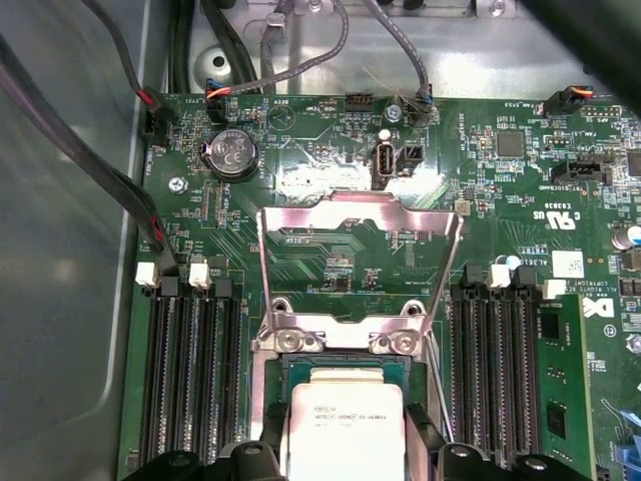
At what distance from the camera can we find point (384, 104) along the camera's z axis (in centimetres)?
17.9

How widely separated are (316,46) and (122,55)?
9.8 cm

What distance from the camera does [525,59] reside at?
0.198m

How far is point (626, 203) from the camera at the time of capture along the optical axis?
172mm

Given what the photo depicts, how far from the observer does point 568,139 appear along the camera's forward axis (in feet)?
0.580

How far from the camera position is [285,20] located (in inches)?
7.89

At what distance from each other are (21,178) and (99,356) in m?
0.073

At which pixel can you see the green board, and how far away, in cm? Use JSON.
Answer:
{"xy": [331, 170], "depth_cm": 17.5}

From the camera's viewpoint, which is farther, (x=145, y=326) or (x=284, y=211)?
(x=145, y=326)

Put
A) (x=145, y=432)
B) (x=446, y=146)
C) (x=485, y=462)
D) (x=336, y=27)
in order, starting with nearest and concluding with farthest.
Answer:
(x=485, y=462)
(x=145, y=432)
(x=446, y=146)
(x=336, y=27)

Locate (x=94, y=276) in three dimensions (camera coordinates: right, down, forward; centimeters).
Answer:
(-8.3, 1.1, 14.5)

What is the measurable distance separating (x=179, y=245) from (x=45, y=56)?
0.081m

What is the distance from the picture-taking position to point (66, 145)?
0.325 feet

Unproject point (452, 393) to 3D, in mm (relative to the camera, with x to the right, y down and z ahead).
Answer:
(53, 59, 159)

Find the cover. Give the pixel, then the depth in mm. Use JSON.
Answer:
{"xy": [361, 208], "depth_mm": 114}

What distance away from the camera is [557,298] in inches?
5.77

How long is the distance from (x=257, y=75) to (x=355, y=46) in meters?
0.051

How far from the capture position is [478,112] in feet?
0.588

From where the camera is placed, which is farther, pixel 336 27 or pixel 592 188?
pixel 336 27
